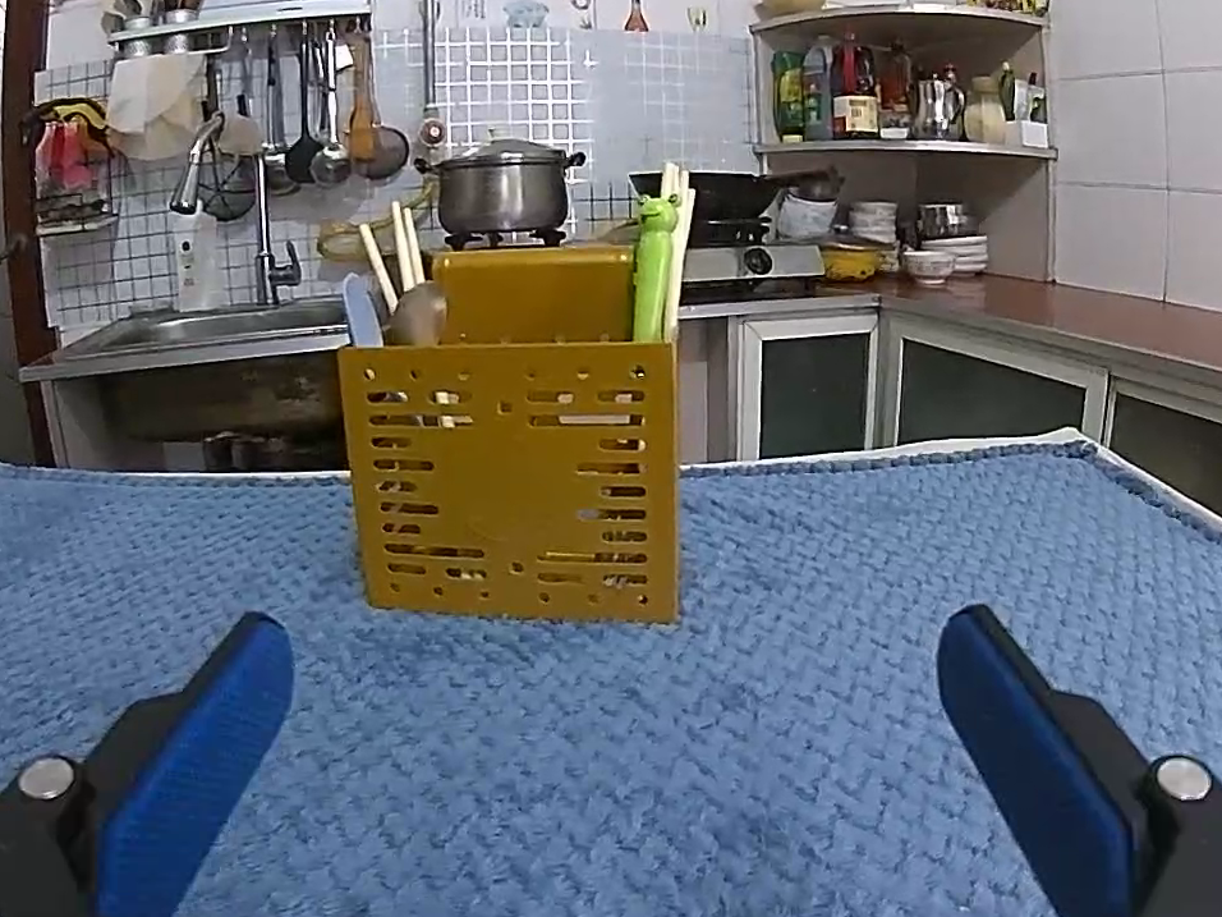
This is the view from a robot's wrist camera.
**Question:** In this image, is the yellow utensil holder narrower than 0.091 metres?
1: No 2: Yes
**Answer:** 1: No

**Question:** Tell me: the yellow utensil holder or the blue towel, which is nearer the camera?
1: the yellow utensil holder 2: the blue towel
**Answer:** 2: the blue towel

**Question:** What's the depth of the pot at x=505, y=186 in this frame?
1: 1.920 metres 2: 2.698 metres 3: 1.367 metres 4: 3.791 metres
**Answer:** 3: 1.367 metres

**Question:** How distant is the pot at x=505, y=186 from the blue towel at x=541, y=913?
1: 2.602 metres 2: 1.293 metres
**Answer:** 2: 1.293 metres

